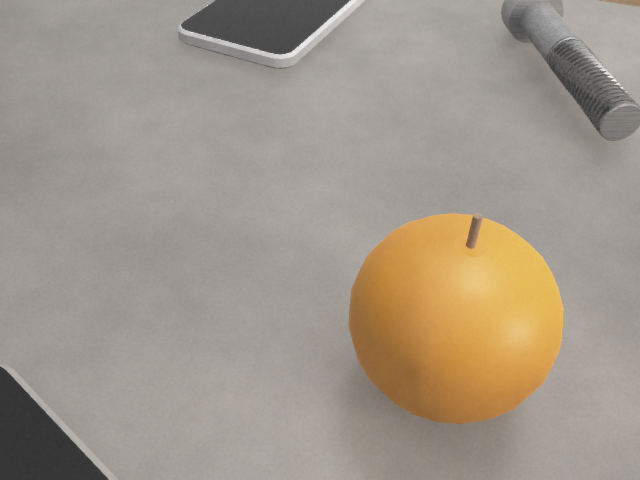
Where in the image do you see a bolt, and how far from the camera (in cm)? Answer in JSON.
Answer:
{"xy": [573, 65], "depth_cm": 32.9}

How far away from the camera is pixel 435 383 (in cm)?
17.3

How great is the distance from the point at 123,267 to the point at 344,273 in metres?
0.080

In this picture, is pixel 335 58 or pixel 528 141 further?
pixel 335 58

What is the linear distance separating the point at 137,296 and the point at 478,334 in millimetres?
123

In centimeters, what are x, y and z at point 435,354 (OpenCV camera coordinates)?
(2.9, 2.9, 17.0)

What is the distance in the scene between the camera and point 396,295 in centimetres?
17.6

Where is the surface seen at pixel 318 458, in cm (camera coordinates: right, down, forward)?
(0.0, 6.2, 19.3)

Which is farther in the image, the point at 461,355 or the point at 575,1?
the point at 575,1

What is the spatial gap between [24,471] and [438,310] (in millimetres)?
115

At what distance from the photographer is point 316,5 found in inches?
15.81

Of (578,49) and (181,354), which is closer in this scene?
(181,354)

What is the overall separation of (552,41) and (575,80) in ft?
0.111

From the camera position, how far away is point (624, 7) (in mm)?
437

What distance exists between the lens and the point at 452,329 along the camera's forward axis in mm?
169

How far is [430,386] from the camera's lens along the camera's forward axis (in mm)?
174

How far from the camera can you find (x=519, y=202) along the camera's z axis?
28.3 cm

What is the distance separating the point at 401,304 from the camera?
0.573ft
